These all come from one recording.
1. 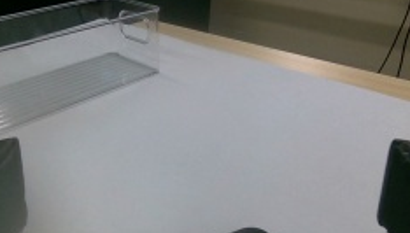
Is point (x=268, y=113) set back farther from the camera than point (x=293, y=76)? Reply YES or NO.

NO

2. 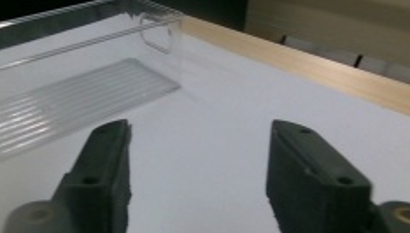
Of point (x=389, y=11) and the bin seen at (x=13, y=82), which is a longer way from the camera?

Point (x=389, y=11)

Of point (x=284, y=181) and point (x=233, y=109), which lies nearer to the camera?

Point (x=284, y=181)

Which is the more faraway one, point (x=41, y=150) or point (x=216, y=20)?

Point (x=216, y=20)

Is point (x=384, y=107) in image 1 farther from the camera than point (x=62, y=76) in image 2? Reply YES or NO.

YES

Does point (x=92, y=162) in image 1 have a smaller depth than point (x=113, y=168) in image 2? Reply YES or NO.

NO

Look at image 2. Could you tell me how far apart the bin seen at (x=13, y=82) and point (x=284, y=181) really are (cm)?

22.9cm

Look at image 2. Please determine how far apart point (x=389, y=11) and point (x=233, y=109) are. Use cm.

126.2cm

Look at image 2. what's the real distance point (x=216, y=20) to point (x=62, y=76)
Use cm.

112.1cm

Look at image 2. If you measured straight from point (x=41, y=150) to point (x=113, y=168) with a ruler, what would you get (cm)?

23.5cm

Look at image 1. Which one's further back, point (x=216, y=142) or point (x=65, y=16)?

Point (x=65, y=16)

